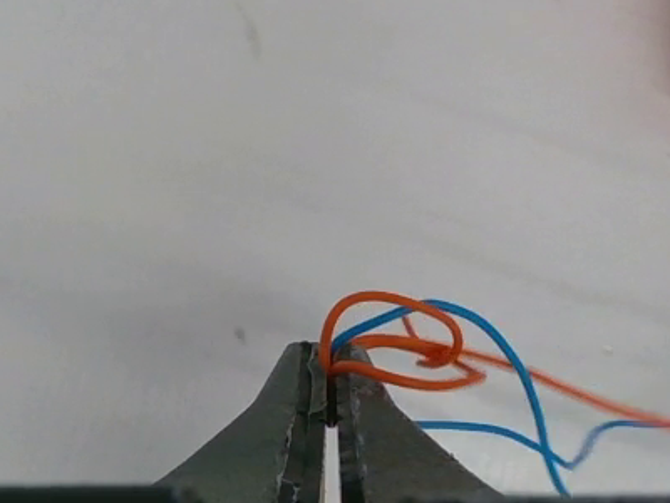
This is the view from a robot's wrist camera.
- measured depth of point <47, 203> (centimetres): 27
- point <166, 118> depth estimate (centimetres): 28
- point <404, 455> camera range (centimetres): 9
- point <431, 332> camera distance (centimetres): 26
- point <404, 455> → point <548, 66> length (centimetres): 24
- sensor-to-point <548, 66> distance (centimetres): 29
